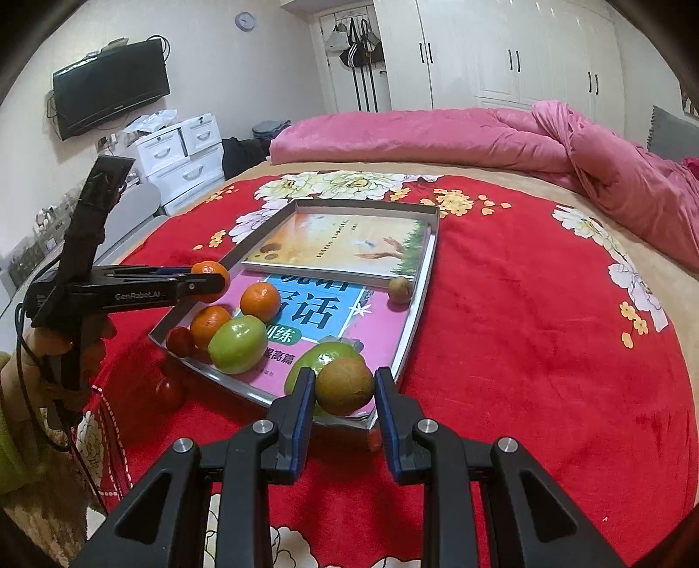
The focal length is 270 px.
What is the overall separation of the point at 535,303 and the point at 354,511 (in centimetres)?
22.8

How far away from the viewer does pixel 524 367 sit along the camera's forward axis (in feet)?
0.559

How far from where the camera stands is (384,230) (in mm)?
330

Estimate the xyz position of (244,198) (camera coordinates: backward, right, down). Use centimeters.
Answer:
(-50.8, -21.6, -22.9)

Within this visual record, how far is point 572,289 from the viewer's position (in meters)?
0.203

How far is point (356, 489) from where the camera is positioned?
132 mm

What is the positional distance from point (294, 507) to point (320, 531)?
0.023 meters

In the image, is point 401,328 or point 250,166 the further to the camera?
point 250,166

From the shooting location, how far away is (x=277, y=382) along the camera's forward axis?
19.4 centimetres

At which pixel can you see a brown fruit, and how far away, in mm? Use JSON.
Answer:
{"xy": [344, 386], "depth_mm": 106}

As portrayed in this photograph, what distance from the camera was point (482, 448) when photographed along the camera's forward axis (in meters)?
0.068

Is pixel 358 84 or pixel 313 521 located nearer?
pixel 313 521

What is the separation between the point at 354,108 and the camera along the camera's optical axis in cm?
270.3

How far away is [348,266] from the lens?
27.4 cm

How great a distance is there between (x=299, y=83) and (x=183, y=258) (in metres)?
3.046

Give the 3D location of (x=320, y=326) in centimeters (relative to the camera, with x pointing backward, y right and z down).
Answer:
(-23.2, -2.3, 1.8)

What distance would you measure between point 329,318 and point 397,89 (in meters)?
2.686
